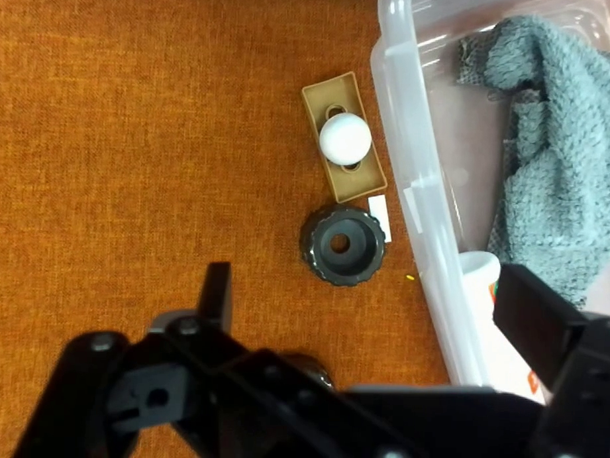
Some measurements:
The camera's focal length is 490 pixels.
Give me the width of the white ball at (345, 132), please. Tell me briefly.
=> 3.6 centimeters, roughly.
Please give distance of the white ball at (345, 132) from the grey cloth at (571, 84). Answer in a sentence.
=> They're about 14.6 centimeters apart.
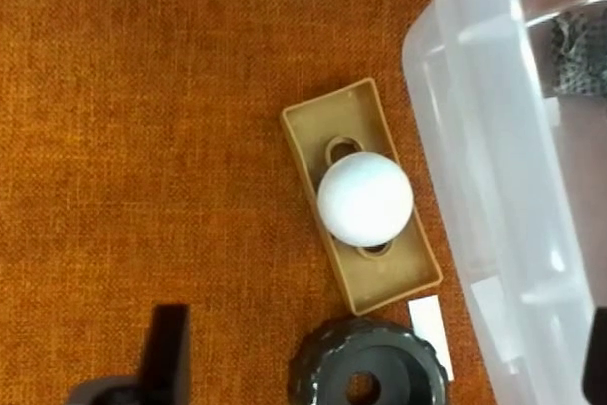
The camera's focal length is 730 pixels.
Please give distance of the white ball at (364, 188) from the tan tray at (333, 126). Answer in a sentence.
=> They're about 4.2 centimeters apart.
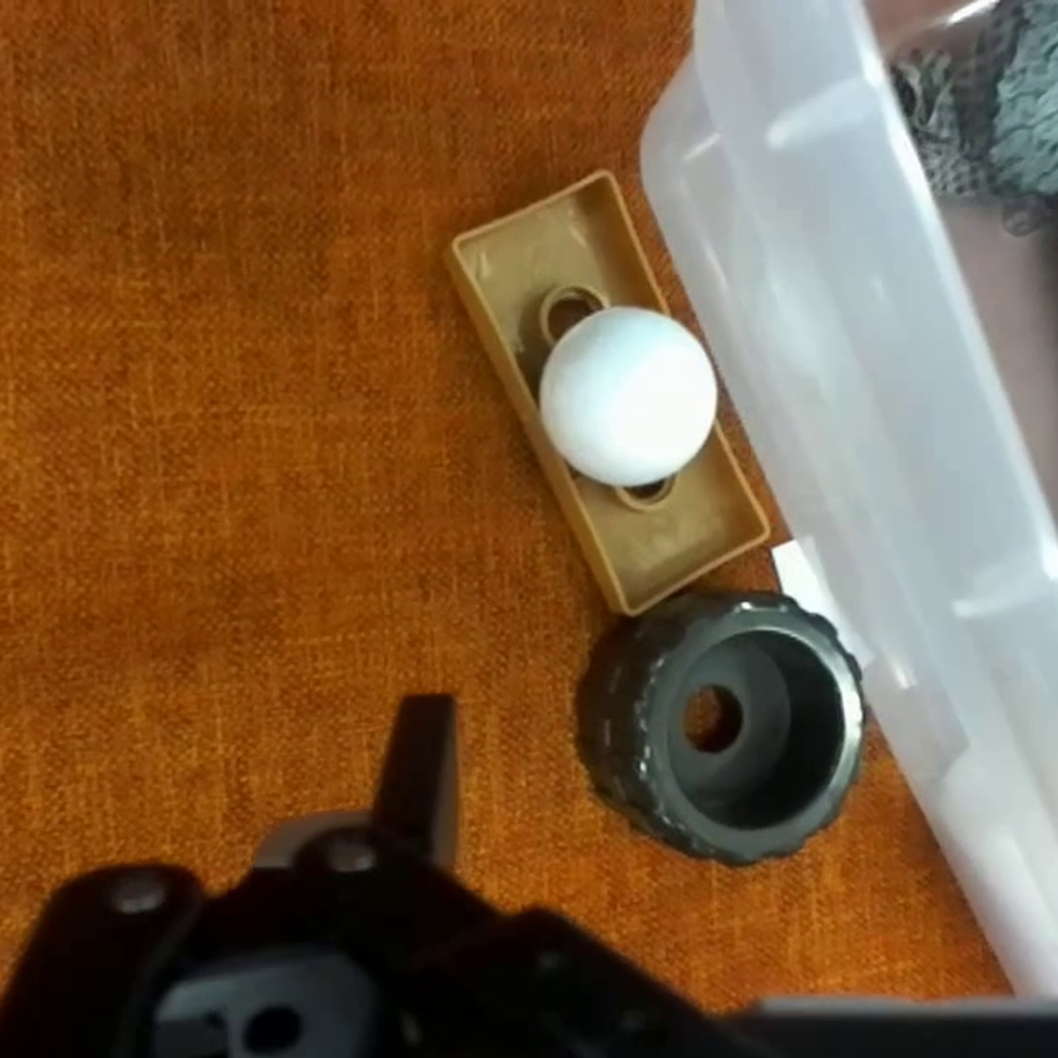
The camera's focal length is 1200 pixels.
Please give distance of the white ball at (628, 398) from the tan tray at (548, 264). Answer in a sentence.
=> They're about 4.7 centimeters apart.
